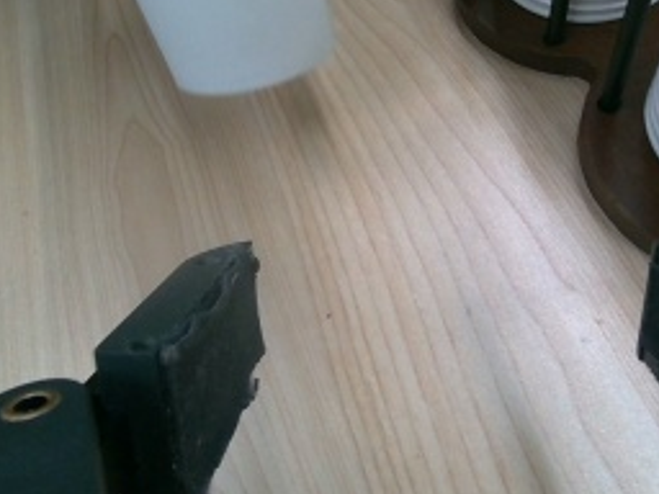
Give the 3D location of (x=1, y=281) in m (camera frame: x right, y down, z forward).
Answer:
(-0.123, 0.013, 0.230)

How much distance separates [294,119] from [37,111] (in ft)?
0.403

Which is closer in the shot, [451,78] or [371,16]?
[451,78]

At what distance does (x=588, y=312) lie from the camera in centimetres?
16.9

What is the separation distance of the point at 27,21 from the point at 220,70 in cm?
18.2

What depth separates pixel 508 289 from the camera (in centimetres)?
17.9

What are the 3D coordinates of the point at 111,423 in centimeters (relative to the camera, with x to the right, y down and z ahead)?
(-2.6, 2.1, 7.1)

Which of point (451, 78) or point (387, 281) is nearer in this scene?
point (387, 281)

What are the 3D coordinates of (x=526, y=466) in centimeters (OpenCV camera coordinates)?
(5.7, 6.4, 15.5)

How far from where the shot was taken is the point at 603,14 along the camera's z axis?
0.201 m

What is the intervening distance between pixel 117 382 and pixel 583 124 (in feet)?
0.582

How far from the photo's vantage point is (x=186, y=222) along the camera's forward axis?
0.223 m

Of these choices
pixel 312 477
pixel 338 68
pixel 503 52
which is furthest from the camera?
pixel 338 68

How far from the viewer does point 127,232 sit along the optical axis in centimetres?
22.8

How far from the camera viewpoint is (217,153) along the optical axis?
0.235 meters

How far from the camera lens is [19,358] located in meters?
0.213

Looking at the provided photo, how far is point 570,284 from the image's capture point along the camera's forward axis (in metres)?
0.175

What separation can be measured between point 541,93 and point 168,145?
0.504 ft

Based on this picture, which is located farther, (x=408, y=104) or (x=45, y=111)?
(x=45, y=111)

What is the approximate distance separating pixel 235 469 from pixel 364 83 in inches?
6.09

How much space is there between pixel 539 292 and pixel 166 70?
192mm

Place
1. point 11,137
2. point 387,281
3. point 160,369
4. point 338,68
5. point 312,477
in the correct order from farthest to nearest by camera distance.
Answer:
1. point 11,137
2. point 338,68
3. point 387,281
4. point 312,477
5. point 160,369

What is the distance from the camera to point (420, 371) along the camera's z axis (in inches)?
6.88
